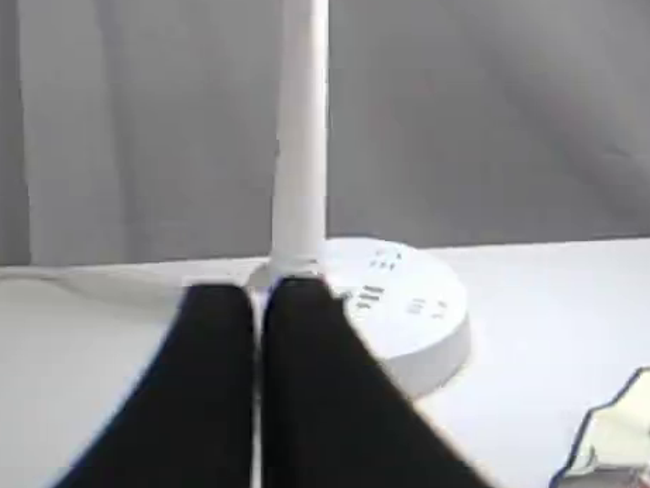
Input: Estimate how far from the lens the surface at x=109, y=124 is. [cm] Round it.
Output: approx. 164 centimeters
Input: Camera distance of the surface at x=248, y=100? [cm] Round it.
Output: approx. 165 centimeters
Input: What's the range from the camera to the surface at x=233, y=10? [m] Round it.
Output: approx. 1.60 meters
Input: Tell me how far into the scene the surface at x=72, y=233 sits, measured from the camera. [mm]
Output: approx. 1694 millimeters
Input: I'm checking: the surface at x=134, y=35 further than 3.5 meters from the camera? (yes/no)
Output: no
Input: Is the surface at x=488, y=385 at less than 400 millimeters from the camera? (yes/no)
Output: no
